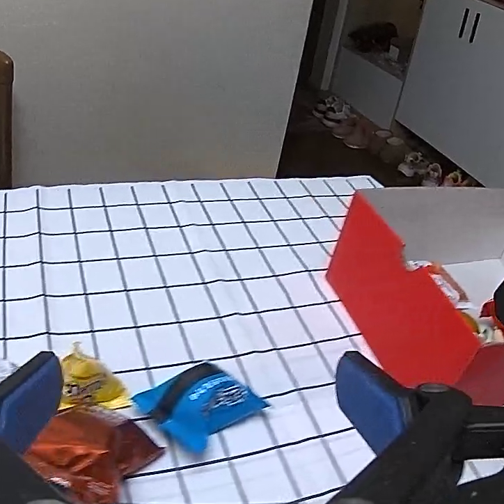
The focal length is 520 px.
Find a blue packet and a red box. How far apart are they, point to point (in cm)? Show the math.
Blue packet: pixel (199, 401), depth ≈ 33.8 cm
Red box: pixel (482, 234), depth ≈ 56.2 cm
Difference in the image plane ≈ 35.8 cm
Depth difference = 56.2 - 33.8 = 22.4 cm
Total distance = sqrt(difference in the image plane^2 + depth difference^2) = sqrt(35.8^2 + 22.4^2) = 42.2 cm
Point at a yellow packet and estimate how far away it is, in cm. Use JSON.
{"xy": [87, 379], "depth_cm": 35.0}
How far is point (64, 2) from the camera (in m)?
1.054
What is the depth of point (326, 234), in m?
0.593
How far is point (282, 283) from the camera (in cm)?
51.3
